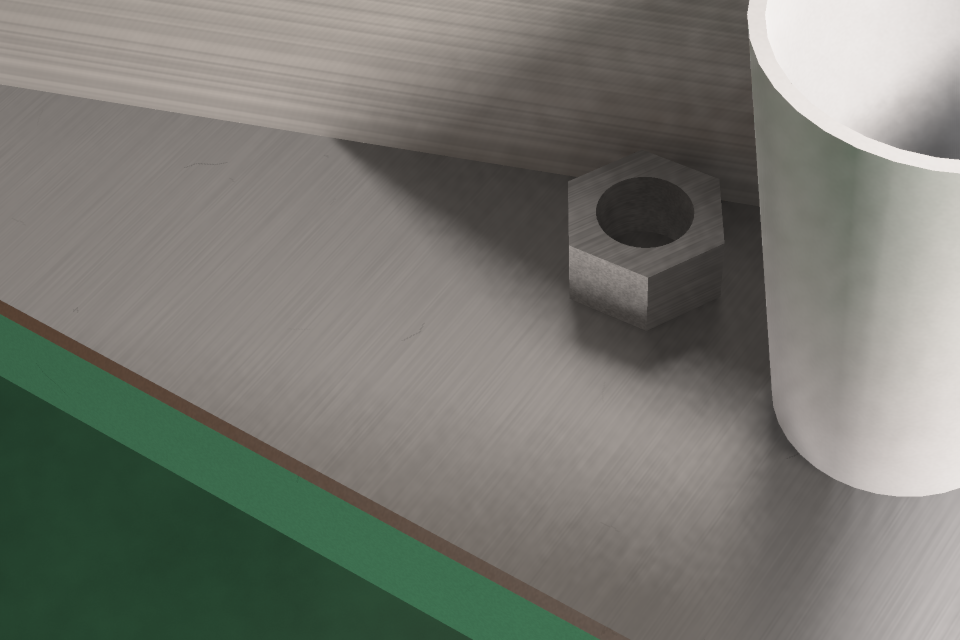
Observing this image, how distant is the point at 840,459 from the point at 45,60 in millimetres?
208

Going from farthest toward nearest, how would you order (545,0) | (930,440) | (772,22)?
(545,0)
(930,440)
(772,22)

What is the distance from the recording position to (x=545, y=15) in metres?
0.43

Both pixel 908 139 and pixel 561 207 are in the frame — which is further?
pixel 561 207

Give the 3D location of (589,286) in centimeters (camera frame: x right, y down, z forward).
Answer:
(2.3, -0.7, 43.4)

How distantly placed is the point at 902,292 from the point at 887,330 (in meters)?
0.01

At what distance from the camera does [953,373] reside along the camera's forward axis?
14.50 inches

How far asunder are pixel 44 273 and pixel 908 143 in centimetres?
18.7

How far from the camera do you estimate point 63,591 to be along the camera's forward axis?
1165 millimetres

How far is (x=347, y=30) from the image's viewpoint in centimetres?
44.9

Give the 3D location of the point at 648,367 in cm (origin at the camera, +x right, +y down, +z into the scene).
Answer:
(3.5, 1.0, 42.8)

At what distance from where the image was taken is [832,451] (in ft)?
1.31

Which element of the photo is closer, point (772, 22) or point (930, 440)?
point (772, 22)

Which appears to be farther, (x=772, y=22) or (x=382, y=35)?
(x=382, y=35)

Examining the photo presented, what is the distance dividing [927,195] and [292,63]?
179 millimetres

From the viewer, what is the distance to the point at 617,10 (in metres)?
0.42

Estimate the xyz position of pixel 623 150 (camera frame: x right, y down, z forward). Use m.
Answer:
(0.032, -0.037, 0.455)

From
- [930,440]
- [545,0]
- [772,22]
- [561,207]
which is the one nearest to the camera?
[772,22]

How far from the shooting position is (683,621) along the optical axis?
0.39 meters

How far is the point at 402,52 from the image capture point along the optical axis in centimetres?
45.0

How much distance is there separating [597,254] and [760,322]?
3.8cm

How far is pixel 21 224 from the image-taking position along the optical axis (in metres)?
0.46

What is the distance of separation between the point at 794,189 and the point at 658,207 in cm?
9.8
